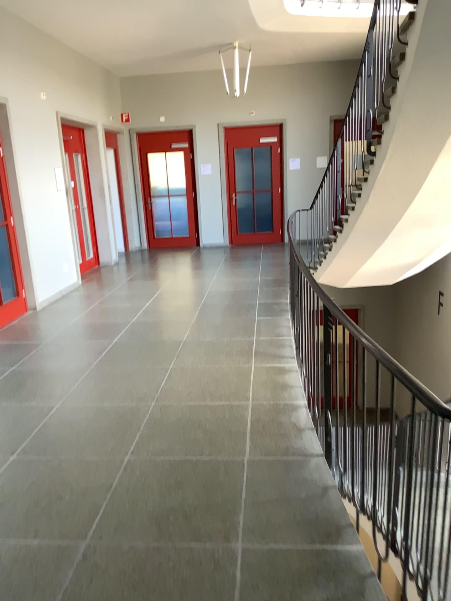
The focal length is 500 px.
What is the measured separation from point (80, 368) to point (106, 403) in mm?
762

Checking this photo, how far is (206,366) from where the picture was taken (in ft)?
13.6

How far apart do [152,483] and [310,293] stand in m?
1.60

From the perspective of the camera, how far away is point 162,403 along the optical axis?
350 cm

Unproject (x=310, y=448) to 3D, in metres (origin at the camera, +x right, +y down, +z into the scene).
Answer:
(0.50, 0.90, 2.88)

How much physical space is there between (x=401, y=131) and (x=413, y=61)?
2.20 feet

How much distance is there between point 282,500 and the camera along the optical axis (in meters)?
2.42

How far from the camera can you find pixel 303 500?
242 cm

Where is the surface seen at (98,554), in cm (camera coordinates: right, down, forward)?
(-54, 111, 212)

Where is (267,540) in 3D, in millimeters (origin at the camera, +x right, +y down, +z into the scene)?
(189, 1073, 2170)

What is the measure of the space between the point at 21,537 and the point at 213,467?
0.99m

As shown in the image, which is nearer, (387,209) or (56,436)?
(56,436)

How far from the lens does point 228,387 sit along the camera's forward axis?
3.74 m

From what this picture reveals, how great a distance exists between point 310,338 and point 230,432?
2.63ft

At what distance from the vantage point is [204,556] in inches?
82.5

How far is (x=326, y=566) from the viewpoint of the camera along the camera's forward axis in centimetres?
200

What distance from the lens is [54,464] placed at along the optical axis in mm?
2787

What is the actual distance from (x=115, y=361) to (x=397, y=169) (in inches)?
114

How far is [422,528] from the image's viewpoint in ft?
7.13
